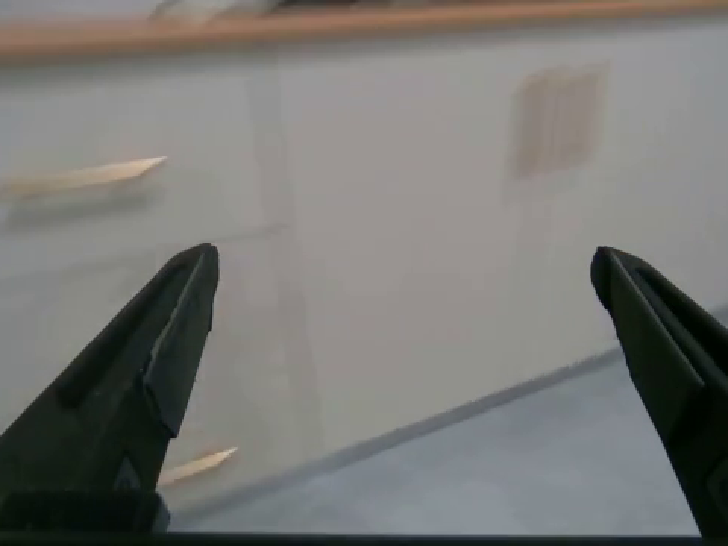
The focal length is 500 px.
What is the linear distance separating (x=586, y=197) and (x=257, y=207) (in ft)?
1.976

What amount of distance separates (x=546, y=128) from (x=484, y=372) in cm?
51.0

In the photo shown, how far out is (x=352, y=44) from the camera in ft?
1.896

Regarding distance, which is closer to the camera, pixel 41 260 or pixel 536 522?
pixel 41 260

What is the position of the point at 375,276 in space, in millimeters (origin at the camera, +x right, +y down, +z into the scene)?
(18, 6, 772)

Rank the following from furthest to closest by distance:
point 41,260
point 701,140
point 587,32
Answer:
point 701,140
point 587,32
point 41,260

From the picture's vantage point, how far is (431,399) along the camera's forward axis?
3.285 ft

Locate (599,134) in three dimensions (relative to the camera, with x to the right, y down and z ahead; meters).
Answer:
(0.399, -0.235, 0.826)

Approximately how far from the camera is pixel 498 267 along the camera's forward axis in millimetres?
886

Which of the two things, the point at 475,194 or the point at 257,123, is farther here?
the point at 475,194

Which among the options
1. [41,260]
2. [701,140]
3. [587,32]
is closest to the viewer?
[41,260]

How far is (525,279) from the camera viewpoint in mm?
931

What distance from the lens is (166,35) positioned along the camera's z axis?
1.612ft

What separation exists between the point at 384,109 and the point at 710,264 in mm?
998

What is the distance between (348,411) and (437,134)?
51.4 centimetres

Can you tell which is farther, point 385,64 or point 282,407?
point 282,407

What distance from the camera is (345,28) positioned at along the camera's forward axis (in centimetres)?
56.5

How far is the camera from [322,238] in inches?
27.49

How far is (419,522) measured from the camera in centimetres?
87.2

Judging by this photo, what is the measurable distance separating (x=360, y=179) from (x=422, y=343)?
0.358 metres

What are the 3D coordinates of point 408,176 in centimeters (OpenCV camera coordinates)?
(6.4, -13.9, 71.0)

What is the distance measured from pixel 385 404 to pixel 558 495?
0.364m

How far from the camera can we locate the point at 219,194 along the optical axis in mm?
603
